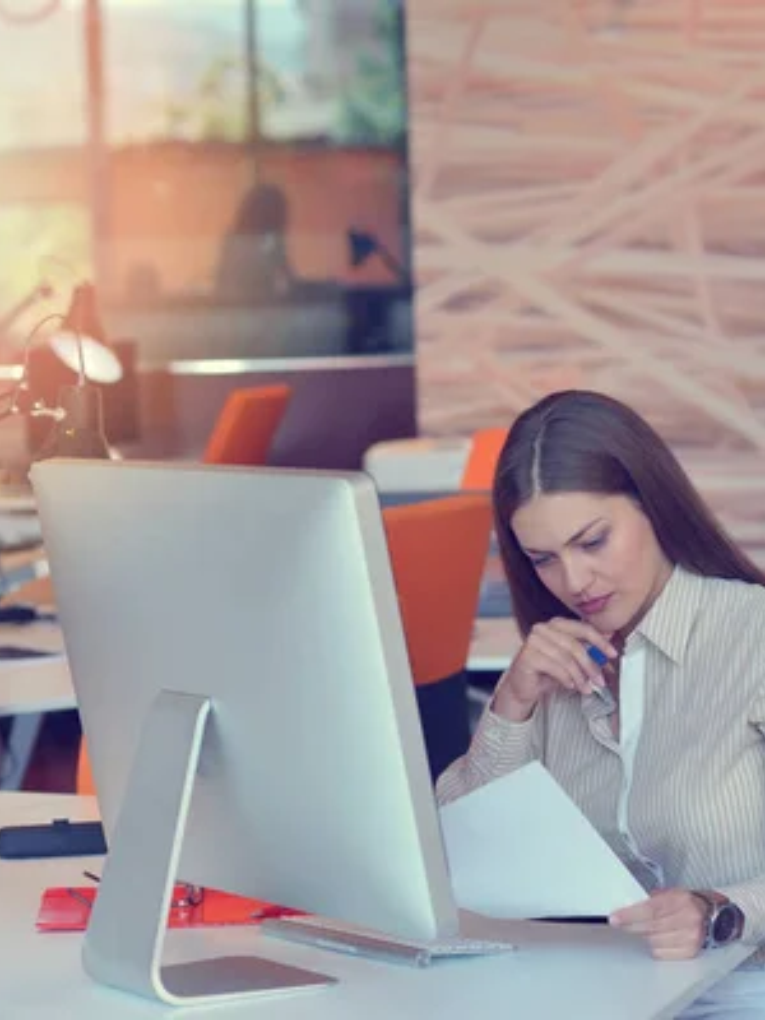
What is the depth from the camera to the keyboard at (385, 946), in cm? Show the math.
Edges: (260, 923), (511, 951)
Actual size across the line of sight ≈ 23.4 cm
Apparent size = √((511 - 260)² + (951 - 923)²) = 253 px
Focal length ≈ 2300 px
Depth = focal length × actual size / apparent size = 2300 × 23.4 / 253 = 212.7 cm
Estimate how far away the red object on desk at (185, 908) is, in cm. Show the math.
Edges: (36, 913), (298, 910)
Actual size across the line of sight ≈ 25.8 cm
Apparent size = √((298 - 36)² + (913 - 910)²) = 262 px
Depth = focal length × actual size / apparent size = 2300 × 25.8 / 262 = 226.5 cm
